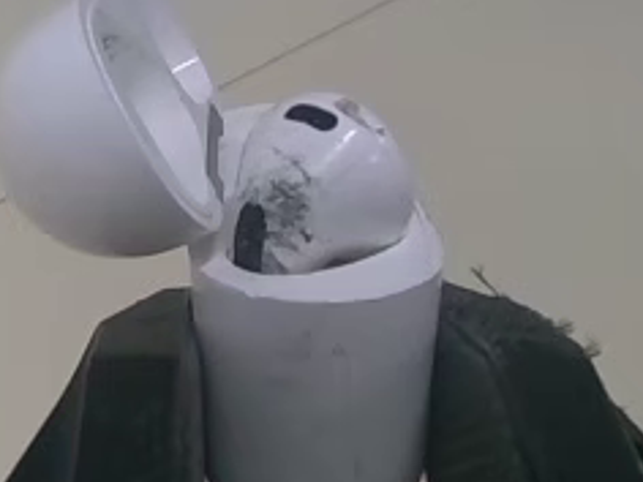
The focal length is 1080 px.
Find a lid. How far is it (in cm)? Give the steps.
Position in the image: (104, 118)
Edge pixels: (49, 16), (166, 249)
Size in the image = √((166 - 49)² + (249 - 16)²) = 261 px
Physical size ≈ 1.9 cm
Distance from the camera = focal length × physical size / size in the image = 1080 × 1.9 / 261 = 7.9 cm
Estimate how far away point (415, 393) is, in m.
0.08
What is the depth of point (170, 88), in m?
0.08
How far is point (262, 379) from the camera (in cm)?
7.9
